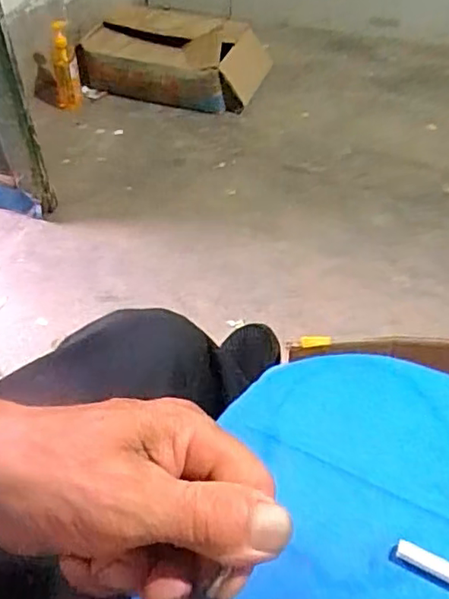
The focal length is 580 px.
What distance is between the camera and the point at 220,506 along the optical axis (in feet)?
0.758

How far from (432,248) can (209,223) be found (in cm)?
50.3

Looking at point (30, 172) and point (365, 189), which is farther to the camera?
point (365, 189)

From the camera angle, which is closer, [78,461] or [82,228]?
[78,461]

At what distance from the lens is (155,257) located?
1.327 metres

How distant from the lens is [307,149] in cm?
157.6

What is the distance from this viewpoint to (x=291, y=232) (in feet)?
4.525

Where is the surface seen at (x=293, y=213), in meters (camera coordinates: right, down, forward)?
(0.169, -0.217, 1.432)

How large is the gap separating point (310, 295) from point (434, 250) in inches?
11.58

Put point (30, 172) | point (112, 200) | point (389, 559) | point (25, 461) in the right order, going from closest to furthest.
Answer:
1. point (25, 461)
2. point (389, 559)
3. point (30, 172)
4. point (112, 200)

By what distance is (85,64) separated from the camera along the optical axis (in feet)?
5.682

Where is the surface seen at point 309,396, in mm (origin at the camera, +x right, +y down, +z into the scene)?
(51, 57, 369)

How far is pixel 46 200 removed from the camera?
1.348 metres

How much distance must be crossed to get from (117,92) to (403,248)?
3.333ft

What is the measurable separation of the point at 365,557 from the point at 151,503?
0.487 ft

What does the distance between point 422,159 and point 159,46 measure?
84.7 cm

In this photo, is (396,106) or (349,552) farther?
(396,106)

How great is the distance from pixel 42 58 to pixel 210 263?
893mm

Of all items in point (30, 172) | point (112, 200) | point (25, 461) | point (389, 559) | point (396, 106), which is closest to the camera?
point (25, 461)

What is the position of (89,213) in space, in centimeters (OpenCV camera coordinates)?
(-34.1, -21.7, 141.6)

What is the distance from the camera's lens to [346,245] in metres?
1.345

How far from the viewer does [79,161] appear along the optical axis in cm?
154.1

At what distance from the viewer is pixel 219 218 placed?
1.415 metres
